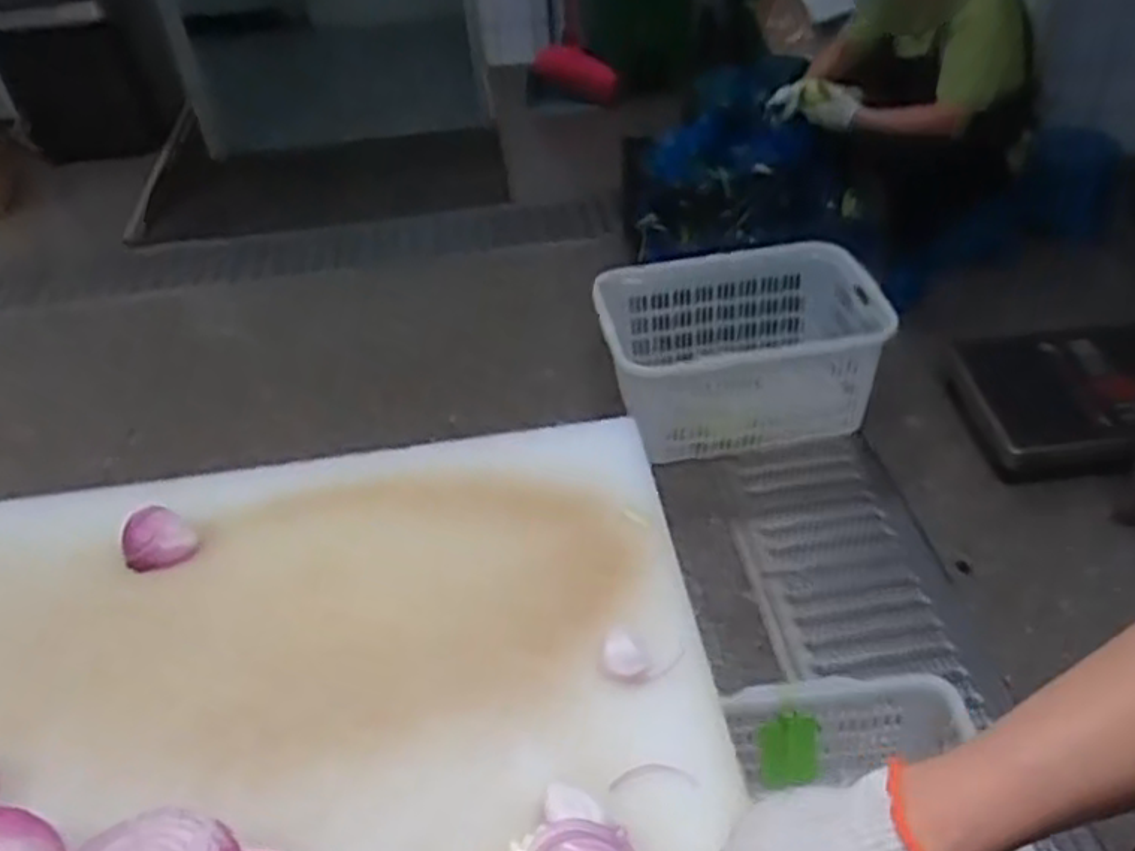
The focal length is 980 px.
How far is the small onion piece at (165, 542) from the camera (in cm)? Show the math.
Edge pixels: (120, 540), (201, 540)
Actual size ≈ 6.3 cm
Apparent size = 201 - 120 = 81 px
Distance = focal length × actual size / apparent size = 980 × 6.3 / 81 = 76.2 cm
